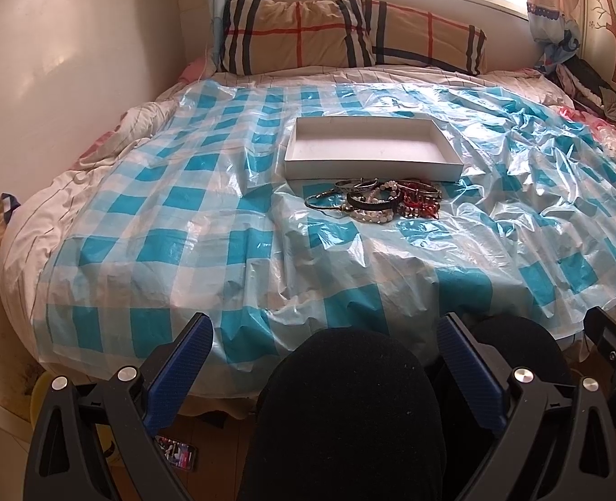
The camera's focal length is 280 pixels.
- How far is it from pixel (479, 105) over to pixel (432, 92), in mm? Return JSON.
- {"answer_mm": 168}
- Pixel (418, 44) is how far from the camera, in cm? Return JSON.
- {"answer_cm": 87.4}
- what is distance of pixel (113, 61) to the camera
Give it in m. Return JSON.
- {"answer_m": 0.626}
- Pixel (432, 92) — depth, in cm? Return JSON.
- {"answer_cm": 74.0}
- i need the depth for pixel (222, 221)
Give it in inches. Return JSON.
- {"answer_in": 14.1}
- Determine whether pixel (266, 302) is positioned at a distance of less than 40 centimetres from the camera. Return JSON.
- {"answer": true}
